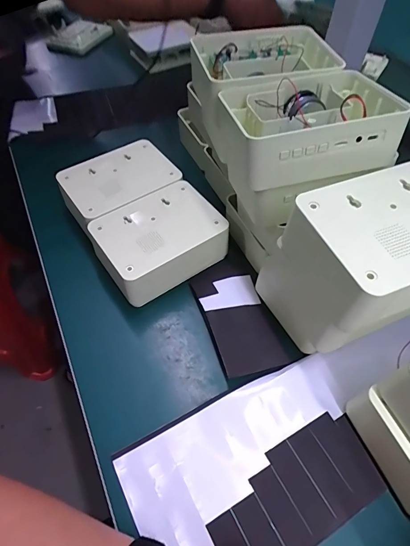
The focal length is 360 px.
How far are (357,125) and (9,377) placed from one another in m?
1.18

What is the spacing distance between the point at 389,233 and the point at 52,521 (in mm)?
319

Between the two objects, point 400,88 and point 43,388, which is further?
point 43,388

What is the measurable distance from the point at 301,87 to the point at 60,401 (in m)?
1.03

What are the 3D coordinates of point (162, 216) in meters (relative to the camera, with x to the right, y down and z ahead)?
(-0.051, -0.067, 0.424)

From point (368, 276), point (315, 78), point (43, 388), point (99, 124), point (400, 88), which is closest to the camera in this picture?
point (368, 276)

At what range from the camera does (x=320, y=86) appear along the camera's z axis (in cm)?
35.1

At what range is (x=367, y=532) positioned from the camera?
0.958ft

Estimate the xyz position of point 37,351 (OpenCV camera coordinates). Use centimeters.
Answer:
(-52.9, 24.9, 112.5)

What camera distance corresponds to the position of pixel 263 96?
343 millimetres

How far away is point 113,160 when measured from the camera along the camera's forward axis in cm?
48.4

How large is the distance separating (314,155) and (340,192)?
1.47 inches

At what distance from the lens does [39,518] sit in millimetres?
253

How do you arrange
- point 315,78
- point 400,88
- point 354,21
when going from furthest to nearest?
point 400,88
point 354,21
point 315,78

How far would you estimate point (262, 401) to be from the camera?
352 mm

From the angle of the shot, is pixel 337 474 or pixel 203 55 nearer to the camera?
pixel 337 474

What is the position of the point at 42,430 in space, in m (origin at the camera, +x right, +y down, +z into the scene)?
(-0.481, 0.467, 1.053)

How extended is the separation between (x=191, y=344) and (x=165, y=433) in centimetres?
9.5

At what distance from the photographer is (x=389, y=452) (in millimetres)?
316

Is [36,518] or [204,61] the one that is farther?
[204,61]

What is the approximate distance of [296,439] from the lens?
12.95 inches

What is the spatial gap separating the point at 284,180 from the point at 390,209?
87 millimetres

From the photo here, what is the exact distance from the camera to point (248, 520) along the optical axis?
0.30 metres
